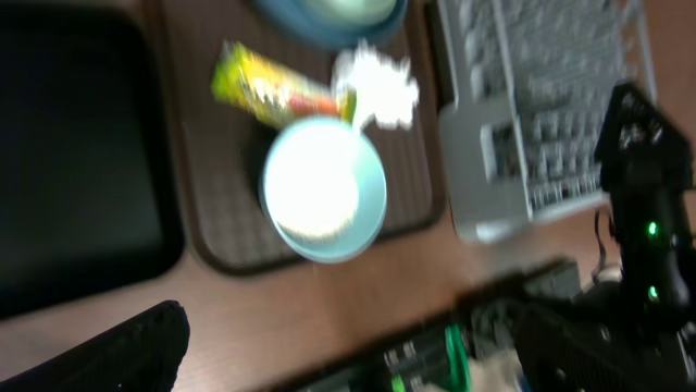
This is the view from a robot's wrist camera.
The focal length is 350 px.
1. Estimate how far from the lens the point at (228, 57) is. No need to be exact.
310 millimeters.
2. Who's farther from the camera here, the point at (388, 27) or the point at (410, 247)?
The point at (410, 247).
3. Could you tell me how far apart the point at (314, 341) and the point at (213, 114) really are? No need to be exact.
225 millimeters.
